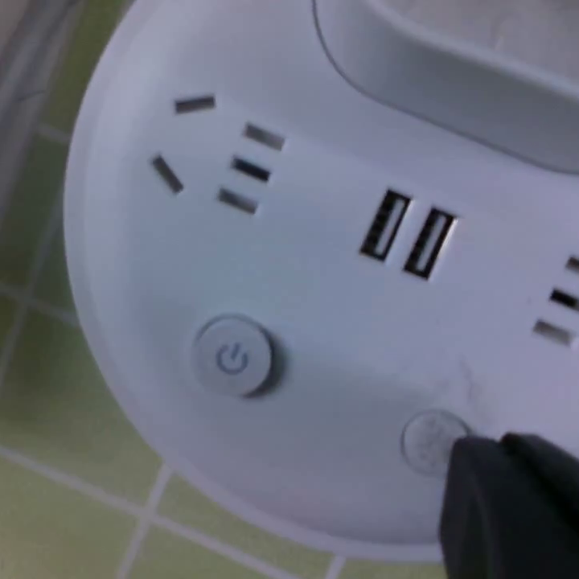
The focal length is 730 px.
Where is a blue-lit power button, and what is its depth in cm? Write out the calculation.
Location: (233, 344)
Endpoints: (192, 355), (271, 355)
Span in pixels = 271 - 192 = 79 px
True span ≈ 1.5 cm
Distance = focal length · true span / span in pixels = 730 · 1.5 / 79 = 13.9 cm
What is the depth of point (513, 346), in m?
0.136
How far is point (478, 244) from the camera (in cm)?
13.3
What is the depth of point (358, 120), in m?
0.132
